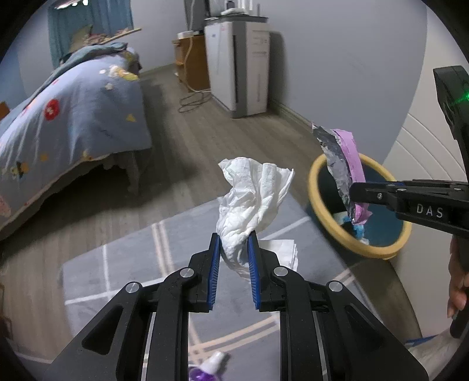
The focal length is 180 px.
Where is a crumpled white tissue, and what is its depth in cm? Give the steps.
Position in the image: (253, 192)
Edges: (233, 269), (258, 162)
Apparent span = √((258 - 233)² + (269 - 162)²) = 110 px
Real span ≈ 8.0 cm
Depth = focal length × real span / apparent span = 180 × 8.0 / 110 = 13.1 cm
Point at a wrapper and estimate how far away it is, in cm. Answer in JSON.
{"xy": [343, 164], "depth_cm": 15.4}
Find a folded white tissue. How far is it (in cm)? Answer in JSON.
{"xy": [280, 249], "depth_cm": 12.8}
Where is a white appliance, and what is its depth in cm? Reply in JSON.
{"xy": [238, 72], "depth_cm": 76.8}
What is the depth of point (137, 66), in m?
1.230
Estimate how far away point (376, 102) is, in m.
0.423
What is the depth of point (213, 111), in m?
1.051
